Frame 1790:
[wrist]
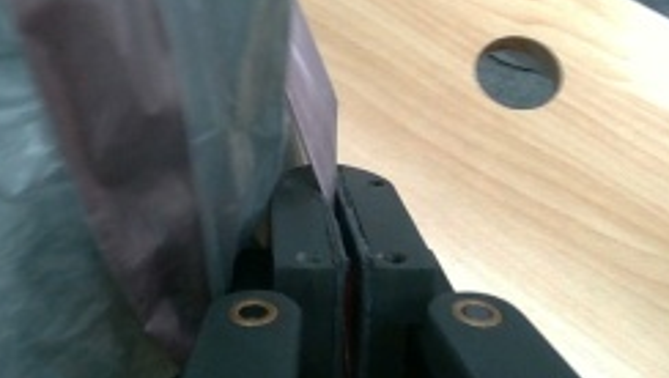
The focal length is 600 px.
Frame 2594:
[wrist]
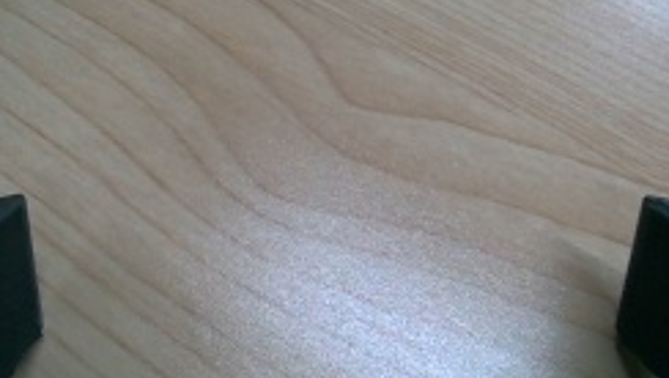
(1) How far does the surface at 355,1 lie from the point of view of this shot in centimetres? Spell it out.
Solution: thirteen centimetres
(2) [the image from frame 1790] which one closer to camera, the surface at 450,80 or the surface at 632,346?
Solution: the surface at 632,346
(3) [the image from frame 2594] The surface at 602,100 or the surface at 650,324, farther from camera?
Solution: the surface at 602,100
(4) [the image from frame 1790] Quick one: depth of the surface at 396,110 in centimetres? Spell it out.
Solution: thirty-five centimetres
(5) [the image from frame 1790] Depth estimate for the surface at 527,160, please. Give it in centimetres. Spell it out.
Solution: thirty-five centimetres
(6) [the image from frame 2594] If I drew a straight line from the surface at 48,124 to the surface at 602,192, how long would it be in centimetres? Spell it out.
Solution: ten centimetres
